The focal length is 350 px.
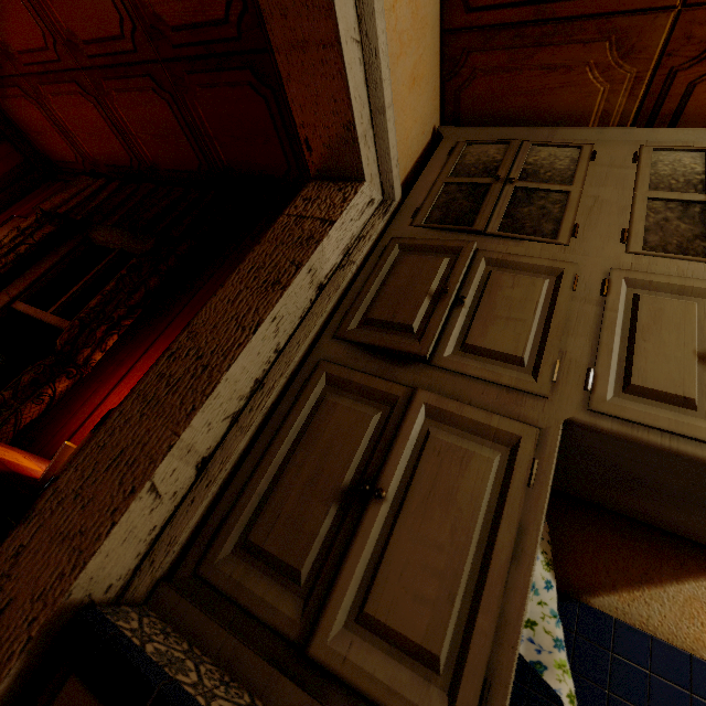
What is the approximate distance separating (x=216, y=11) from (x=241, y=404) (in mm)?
2059

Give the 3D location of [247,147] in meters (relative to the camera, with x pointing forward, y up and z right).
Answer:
(2.37, 1.38, -0.71)

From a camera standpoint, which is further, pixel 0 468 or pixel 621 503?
pixel 0 468

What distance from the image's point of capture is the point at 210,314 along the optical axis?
0.99 meters

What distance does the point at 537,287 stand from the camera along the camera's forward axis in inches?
40.5

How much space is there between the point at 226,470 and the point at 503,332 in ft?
2.68

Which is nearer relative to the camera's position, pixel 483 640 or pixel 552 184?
pixel 483 640

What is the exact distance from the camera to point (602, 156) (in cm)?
133

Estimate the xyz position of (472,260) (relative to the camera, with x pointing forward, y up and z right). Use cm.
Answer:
(114, 30, 39)

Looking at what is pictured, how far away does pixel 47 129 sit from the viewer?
127 inches

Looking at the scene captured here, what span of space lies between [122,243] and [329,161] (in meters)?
2.17

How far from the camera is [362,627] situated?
0.67m

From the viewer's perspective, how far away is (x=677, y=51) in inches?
47.7

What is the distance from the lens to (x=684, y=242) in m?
1.04

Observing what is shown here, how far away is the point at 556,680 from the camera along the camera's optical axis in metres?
0.72

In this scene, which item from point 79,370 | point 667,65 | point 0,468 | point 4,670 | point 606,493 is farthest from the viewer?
point 79,370

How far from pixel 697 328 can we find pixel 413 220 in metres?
0.89

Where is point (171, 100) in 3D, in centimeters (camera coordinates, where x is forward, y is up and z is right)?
(234, 167, -120)

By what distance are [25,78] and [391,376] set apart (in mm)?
3961

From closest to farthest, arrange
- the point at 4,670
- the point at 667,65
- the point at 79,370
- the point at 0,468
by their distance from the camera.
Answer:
the point at 4,670 → the point at 0,468 → the point at 667,65 → the point at 79,370

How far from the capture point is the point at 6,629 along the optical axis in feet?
2.06

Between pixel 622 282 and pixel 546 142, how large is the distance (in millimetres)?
796

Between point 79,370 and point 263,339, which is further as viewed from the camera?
point 79,370
